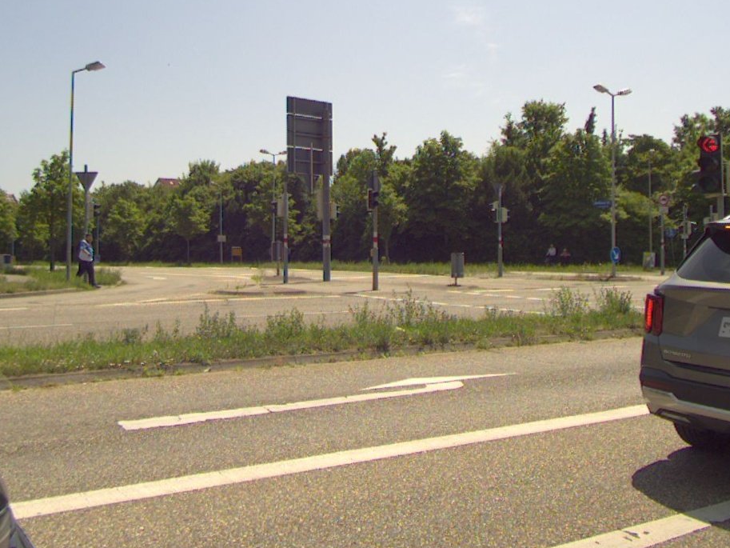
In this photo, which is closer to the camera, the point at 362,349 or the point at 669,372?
the point at 669,372

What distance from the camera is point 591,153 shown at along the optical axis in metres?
58.3

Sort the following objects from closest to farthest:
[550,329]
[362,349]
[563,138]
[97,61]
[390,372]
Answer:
[390,372]
[362,349]
[550,329]
[97,61]
[563,138]

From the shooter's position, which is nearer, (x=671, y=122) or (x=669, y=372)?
(x=669, y=372)

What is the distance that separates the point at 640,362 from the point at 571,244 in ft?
183

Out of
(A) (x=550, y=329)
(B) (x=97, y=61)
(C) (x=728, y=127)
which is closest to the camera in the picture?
(A) (x=550, y=329)

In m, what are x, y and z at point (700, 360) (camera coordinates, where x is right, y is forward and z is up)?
(2.05, 5.16, -0.51)

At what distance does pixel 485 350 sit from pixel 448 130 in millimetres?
54731

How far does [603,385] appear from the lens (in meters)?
8.38

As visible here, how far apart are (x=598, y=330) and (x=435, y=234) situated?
170 ft

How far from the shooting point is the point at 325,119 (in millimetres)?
30281

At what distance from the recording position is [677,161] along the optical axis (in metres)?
59.7

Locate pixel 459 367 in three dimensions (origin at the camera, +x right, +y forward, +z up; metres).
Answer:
(1.04, 9.15, -1.01)

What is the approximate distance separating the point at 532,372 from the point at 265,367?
293 cm

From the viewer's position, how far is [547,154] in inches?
2371

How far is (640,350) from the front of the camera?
18.2 feet

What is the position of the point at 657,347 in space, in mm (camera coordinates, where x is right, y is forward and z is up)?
(1889, 5429, -456)

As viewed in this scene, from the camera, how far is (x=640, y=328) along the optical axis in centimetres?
547

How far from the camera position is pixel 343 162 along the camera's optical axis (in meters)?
78.2

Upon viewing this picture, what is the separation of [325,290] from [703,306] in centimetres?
1561

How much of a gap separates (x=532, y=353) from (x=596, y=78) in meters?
24.6

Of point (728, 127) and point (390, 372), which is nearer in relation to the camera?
point (390, 372)

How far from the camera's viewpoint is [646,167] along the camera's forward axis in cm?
6365
